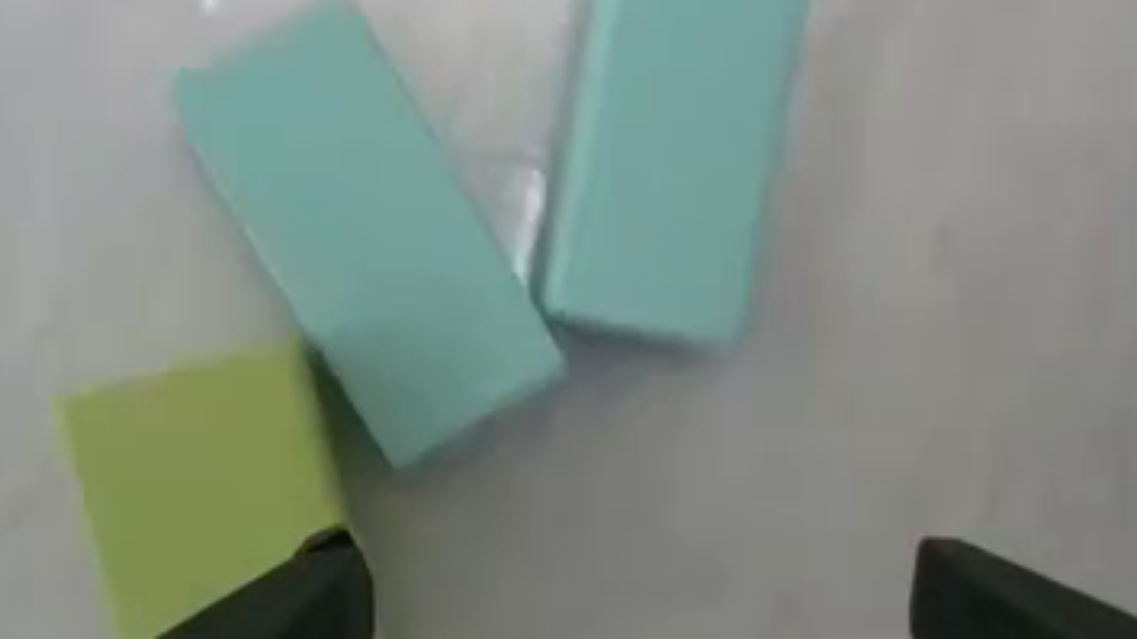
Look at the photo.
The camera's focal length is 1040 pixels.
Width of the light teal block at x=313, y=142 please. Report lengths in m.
About 0.028 meters, judging by the image.
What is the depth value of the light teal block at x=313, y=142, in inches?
Maybe 5.5 inches.
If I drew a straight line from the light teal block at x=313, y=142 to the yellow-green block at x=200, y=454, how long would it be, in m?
Best guess: 0.044 meters.
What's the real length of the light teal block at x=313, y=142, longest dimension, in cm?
5.8 centimeters end to end.
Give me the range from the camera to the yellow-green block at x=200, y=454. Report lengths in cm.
Close to 12.7 centimeters.
